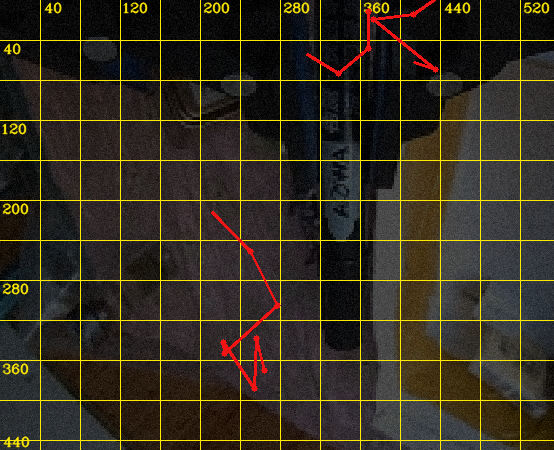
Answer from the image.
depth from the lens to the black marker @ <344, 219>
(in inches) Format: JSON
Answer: {"estimate_in": 4.8}
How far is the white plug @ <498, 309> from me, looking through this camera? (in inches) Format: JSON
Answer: {"estimate_in": 12.4}
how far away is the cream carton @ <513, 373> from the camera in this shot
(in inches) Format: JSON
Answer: {"estimate_in": 12.0}
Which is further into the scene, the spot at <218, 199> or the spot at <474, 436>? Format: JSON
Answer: {"estimate": "spot at <218, 199>"}
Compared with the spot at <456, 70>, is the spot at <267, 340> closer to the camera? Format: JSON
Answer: {"estimate": false}
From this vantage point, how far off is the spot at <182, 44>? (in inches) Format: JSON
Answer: {"estimate_in": 3.0}
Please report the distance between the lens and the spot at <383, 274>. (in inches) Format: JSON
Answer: {"estimate_in": 9.5}
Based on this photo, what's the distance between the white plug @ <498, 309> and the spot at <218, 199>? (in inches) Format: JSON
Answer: {"estimate_in": 12.9}
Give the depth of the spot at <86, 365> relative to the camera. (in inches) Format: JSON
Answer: {"estimate_in": 36.8}
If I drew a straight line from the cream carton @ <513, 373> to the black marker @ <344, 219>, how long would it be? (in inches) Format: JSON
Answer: {"estimate_in": 10.6}
